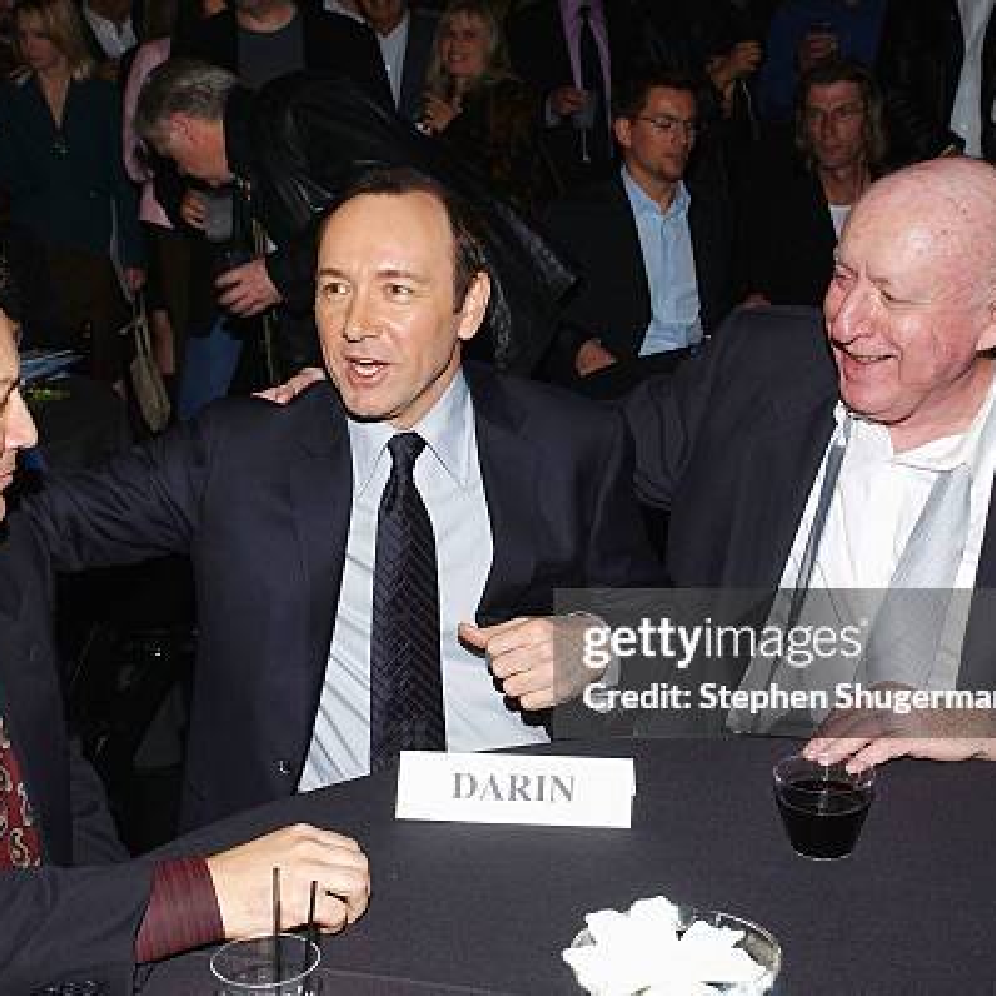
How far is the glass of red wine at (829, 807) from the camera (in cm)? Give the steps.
Edge pixels: (801, 755), (801, 856)
Actual size ≈ 12.4 cm
Size in pixels = 856 - 755 = 101 px
Focal length ≈ 1710 px
Distance = focal length × actual size / size in pixels = 1710 × 12.4 / 101 = 209.9 cm
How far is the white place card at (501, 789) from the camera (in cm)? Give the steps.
Edge pixels: (396, 785), (635, 794)
Actual size ≈ 30.7 cm
Size in pixels = √((635 - 396)² + (794 - 785)²) = 239 px
Distance = focal length × actual size / size in pixels = 1710 × 30.7 / 239 = 219.7 cm
